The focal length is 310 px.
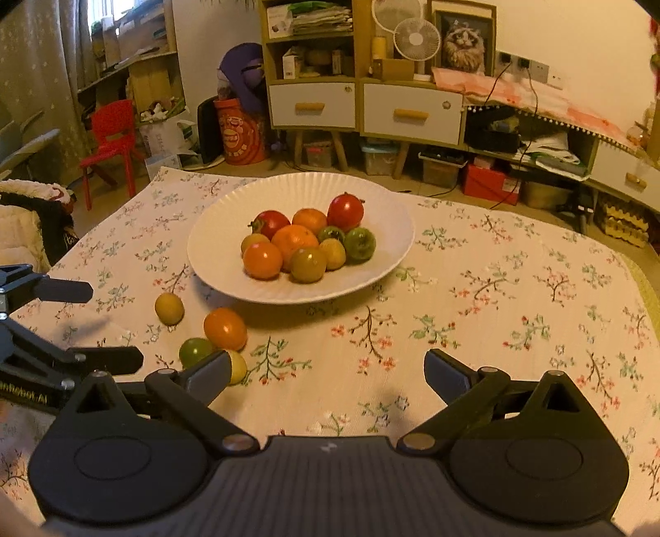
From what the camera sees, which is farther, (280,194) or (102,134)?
(102,134)

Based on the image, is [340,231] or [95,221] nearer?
[340,231]

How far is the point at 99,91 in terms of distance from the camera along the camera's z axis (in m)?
1.37

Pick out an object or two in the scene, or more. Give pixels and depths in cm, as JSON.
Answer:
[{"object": "tan fruit", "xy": [169, 309], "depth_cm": 24.1}, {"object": "red chair", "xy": [109, 141], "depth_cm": 126.8}, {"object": "white plate", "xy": [215, 256], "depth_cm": 26.3}, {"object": "floral tablecloth", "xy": [495, 298], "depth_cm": 24.5}, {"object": "orange fruit", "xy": [225, 329], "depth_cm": 21.4}, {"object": "green fruit", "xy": [194, 351], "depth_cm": 20.2}]

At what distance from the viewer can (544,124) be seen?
0.81 m

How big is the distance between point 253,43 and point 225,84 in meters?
0.25

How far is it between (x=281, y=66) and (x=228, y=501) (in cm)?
137.5

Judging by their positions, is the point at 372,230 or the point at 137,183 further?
the point at 137,183

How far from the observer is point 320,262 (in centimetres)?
23.5

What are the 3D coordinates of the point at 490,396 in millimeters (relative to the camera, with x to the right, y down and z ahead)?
(44, 31, 71)

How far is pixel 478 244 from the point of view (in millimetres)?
303

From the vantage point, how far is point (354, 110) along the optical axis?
102.7 centimetres

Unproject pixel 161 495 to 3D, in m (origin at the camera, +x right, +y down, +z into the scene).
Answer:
(-0.026, 0.034, 0.034)

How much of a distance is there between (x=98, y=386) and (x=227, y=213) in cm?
27.2

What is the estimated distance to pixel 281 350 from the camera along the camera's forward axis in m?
0.22

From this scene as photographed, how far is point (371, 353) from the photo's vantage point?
0.22 metres

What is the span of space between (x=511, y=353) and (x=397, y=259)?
0.386 feet

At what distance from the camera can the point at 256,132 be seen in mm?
1318
